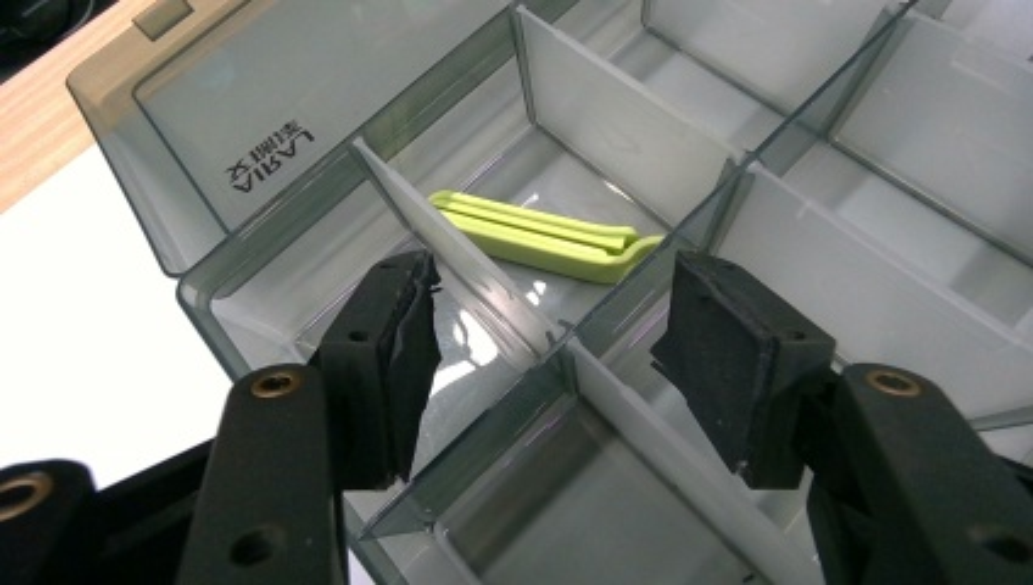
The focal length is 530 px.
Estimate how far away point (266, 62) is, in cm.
18.7
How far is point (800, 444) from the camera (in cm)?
6.9
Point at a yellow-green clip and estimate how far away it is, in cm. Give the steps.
Location: (585, 249)
Edge pixels: (535, 267), (547, 212)
Size in pixels = √((547 − 535)² + (267 − 212)²) = 56 px
Actual size ≈ 1.4 cm
Distance = focal length × actual size / size in pixels = 530 × 1.4 / 56 = 13.2 cm
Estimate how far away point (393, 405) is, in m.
0.071
